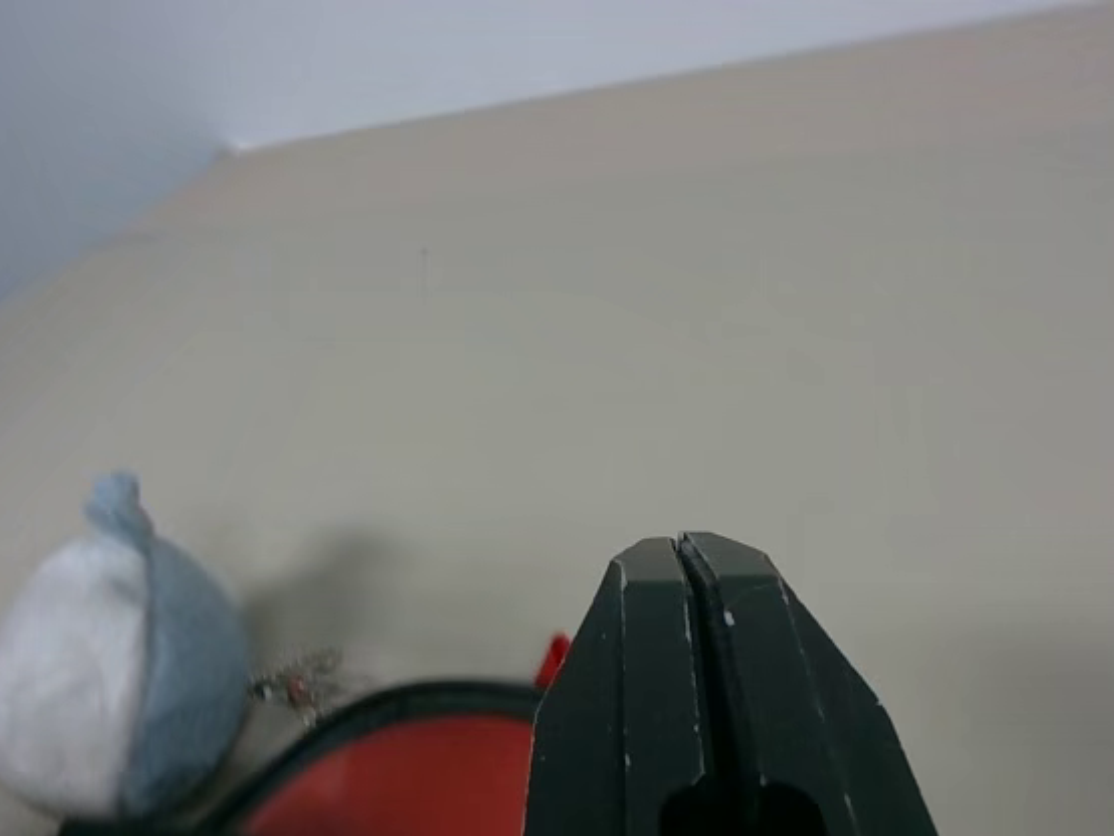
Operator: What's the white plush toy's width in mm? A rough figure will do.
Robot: 74 mm
